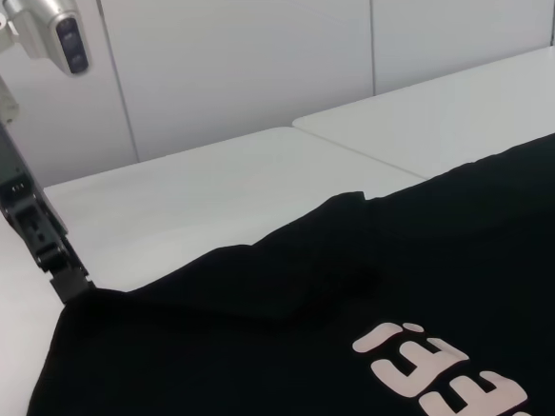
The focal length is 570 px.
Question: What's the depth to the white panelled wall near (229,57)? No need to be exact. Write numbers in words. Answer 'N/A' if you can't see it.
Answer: eighty centimetres

